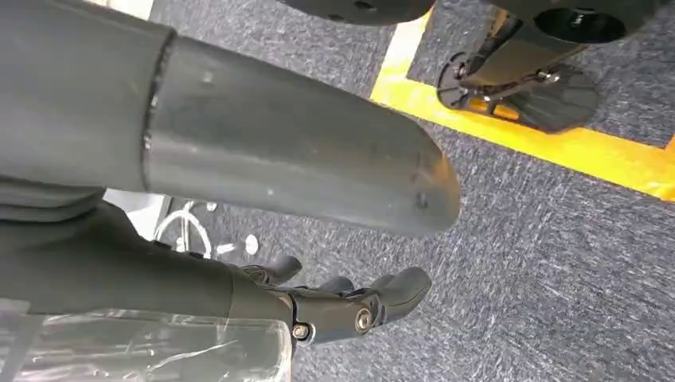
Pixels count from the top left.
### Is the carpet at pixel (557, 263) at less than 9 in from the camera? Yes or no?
no

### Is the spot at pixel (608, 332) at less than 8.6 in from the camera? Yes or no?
no

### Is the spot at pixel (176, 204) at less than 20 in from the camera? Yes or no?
no

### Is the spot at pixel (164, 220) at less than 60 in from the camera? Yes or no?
yes

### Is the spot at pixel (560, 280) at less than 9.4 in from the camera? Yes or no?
no

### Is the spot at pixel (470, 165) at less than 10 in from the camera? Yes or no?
no

